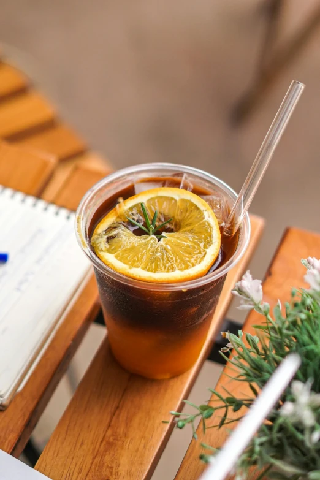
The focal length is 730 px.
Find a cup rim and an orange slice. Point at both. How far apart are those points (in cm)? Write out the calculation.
Cup rim: at (146, 284), depth: about 37.7 cm
Orange slice: at (161, 252), depth: about 39.4 cm
Offset across the image: about 1.8 cm
Depth offset = 39.4 - 37.7 = 1.7 cm
Straight-line distance = sqrt(offset across the image^2 + depth offset^2) = sqrt(1.8^2 + 1.7^2) = 2.5 cm
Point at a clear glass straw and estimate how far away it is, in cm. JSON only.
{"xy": [263, 159], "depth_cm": 38.7}
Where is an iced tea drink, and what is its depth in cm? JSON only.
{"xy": [148, 305], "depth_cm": 39.1}
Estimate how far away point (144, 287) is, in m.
0.38
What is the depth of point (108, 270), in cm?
38.3
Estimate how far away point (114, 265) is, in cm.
38.7
